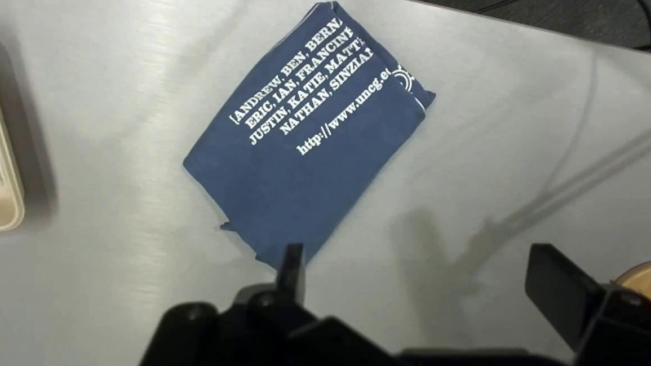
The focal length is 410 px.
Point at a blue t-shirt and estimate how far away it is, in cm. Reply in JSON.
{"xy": [293, 186], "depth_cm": 47.3}
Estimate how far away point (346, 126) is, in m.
0.443
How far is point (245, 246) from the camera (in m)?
0.520
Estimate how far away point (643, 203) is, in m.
0.542
